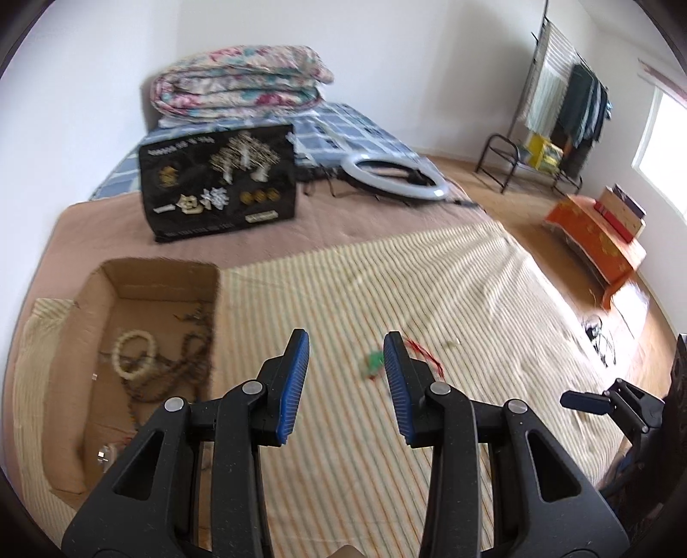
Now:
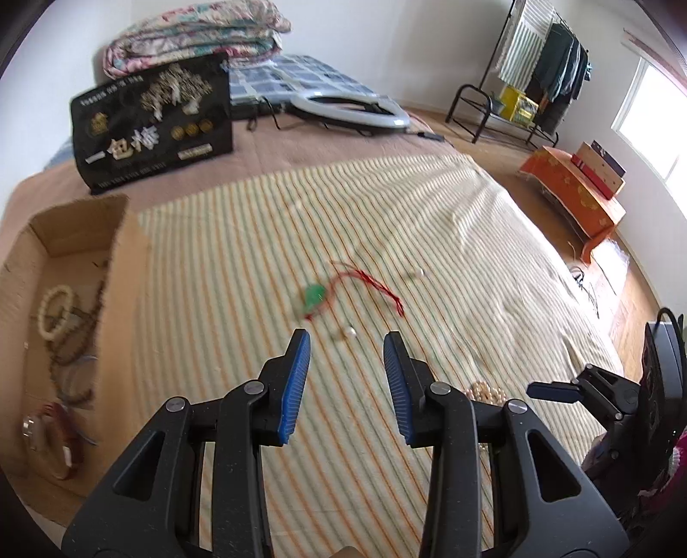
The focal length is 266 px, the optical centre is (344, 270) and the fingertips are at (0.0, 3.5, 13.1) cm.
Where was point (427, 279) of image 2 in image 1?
[461, 347]
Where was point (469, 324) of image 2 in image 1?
[492, 383]
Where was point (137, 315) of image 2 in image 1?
[223, 368]
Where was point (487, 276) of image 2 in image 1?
[509, 341]
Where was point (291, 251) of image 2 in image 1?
[356, 322]
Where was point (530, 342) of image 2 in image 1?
[541, 396]
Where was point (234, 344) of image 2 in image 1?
[314, 397]
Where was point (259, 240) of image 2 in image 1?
[329, 310]
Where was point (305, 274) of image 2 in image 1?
[369, 342]
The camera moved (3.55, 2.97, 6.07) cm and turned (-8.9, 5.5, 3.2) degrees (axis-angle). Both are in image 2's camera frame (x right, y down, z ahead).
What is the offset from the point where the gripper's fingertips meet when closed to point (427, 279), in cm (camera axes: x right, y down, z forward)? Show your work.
Match in image 1: (461, 347)
Lens distortion: too large to triangulate
Depth ≈ 25.3 cm
Right of the camera ≈ 8.2 cm
Down from the camera ≈ 0.9 cm
Offset = (right, down, depth) − fingertips = (8.2, 0.9, 25.3) − (0.0, 3.5, 13.1) = (8.2, -2.6, 12.2) cm
Between the fingers? no
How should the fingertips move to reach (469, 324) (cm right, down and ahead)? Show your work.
Match in image 1: (492, 383)
Lens distortion: too large to triangulate
Depth ≈ 23.2 cm
Right of the camera ≈ 12.0 cm
Down from the camera ≈ 5.2 cm
Offset = (right, down, depth) − fingertips = (12.0, 5.2, 23.2) − (0.0, 3.5, 13.1) = (12.0, 1.7, 10.1) cm
Between the fingers? no
